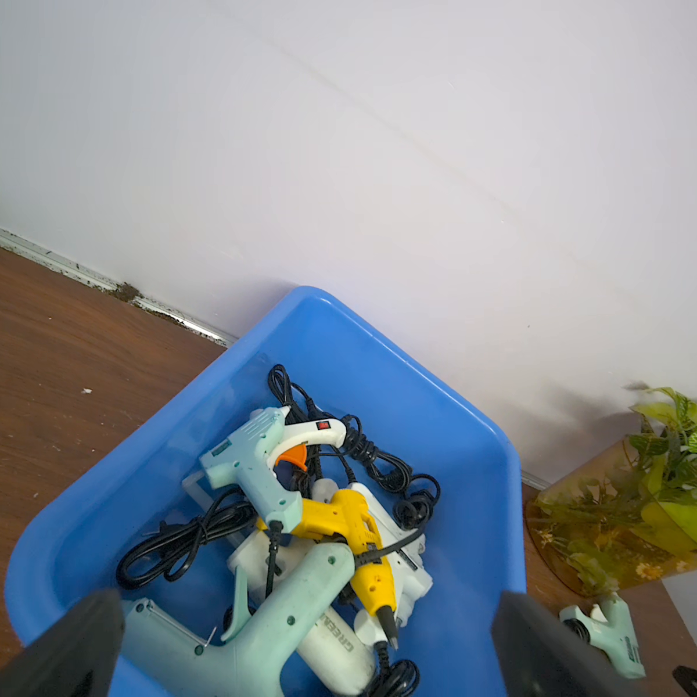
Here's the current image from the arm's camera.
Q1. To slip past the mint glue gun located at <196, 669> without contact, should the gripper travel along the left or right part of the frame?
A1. Right.

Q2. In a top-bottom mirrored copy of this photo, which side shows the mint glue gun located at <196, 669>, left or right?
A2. Left.

